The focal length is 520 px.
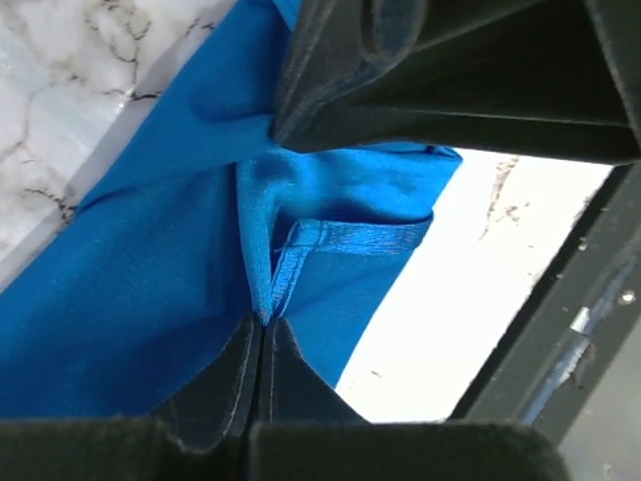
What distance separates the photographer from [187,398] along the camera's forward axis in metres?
0.08

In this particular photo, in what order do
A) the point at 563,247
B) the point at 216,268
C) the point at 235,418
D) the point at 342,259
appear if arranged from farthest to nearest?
the point at 563,247 > the point at 342,259 > the point at 216,268 > the point at 235,418

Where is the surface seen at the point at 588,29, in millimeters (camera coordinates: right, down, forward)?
(40, -32, 81)

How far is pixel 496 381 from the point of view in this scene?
0.28 meters

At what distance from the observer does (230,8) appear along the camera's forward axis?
129 millimetres

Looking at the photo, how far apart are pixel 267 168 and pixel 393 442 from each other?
11.6cm

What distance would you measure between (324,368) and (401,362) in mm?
51

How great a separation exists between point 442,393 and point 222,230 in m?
0.15

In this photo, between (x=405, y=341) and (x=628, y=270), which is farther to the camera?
(x=628, y=270)

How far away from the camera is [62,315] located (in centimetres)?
12.1

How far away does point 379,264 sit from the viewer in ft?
0.58

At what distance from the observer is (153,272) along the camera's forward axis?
133 millimetres

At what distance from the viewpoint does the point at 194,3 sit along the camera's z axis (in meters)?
0.12

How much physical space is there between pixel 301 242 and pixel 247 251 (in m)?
0.02

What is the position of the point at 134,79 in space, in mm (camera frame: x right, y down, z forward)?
(-44, -38, 120)

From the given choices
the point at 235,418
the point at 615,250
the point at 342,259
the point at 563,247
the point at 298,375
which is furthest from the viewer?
the point at 615,250

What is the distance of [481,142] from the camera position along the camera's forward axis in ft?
0.36

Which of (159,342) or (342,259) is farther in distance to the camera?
(342,259)

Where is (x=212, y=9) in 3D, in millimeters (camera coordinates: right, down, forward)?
(-27, -57, 128)

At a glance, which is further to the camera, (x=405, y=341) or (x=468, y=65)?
(x=405, y=341)

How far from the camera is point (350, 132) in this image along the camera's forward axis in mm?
119

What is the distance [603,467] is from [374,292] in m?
0.37

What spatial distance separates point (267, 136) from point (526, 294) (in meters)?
0.19
